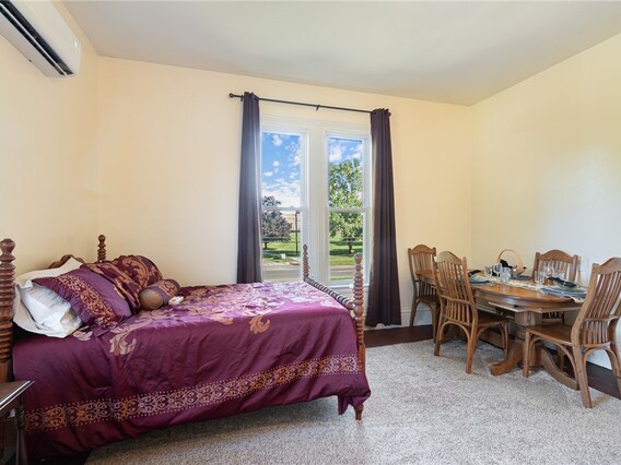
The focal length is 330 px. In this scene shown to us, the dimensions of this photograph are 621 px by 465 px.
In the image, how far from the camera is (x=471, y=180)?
442cm

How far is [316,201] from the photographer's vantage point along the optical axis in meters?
3.89

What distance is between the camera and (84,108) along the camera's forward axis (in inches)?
114

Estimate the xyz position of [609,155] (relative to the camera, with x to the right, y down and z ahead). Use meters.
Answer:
(2.63, -0.68, 2.89)

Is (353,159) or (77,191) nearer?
(77,191)

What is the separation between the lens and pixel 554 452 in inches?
71.2

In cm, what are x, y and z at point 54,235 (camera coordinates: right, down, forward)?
(-182, 2, 239)

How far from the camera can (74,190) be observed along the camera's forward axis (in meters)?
2.70

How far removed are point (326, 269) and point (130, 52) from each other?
2.94 m

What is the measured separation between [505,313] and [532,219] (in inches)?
41.8

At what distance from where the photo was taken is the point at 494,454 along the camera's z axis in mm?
1802

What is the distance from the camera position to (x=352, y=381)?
2.06 meters

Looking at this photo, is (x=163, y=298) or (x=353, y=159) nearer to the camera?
(x=163, y=298)

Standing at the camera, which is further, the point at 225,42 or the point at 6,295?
the point at 225,42

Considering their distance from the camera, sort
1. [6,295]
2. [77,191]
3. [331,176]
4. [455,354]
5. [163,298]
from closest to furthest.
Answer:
[6,295], [163,298], [77,191], [455,354], [331,176]

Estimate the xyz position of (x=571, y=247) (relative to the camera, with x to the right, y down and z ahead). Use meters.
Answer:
(2.52, 0.14, 3.18)

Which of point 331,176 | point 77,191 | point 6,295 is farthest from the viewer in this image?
point 331,176

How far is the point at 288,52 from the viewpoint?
122 inches

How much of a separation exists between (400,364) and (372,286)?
1.05 metres

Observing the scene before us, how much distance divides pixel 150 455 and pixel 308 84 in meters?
3.62

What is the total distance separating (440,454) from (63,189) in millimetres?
3070

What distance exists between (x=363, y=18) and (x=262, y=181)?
6.12ft

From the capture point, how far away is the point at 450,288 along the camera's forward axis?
3.01 meters
